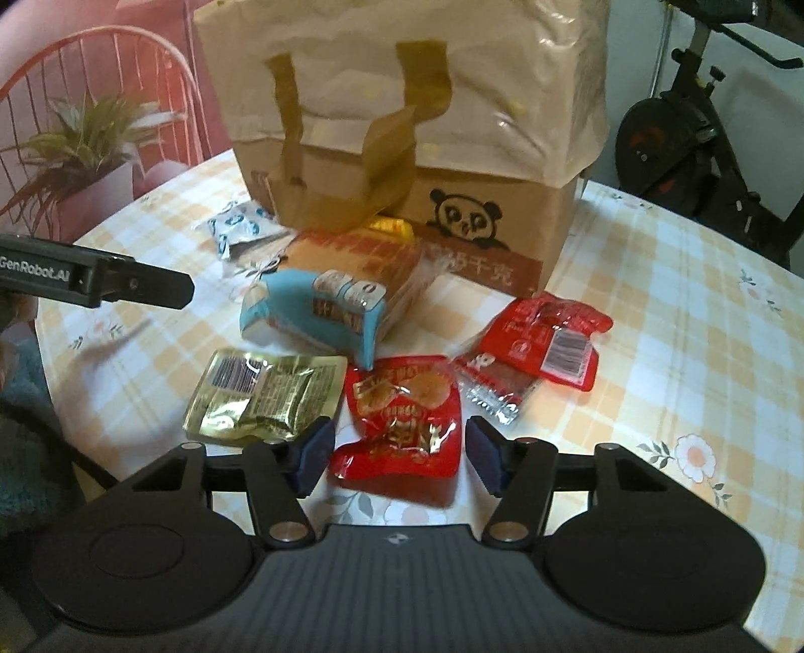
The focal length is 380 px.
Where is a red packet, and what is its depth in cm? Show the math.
Location: (403, 404)
Edges: (354, 418), (461, 415)
Span in the image = √((461 - 354)² + (418 - 415)²) = 107 px
True span ≈ 5.0 cm
Depth = focal length × true span / span in the image = 380 × 5.0 / 107 = 17.8 cm
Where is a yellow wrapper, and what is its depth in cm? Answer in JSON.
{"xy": [269, 398], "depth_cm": 18.5}
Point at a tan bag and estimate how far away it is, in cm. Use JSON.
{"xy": [333, 100], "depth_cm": 19.8}
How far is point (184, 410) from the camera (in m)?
0.190
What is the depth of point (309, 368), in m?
0.195
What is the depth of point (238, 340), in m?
0.227
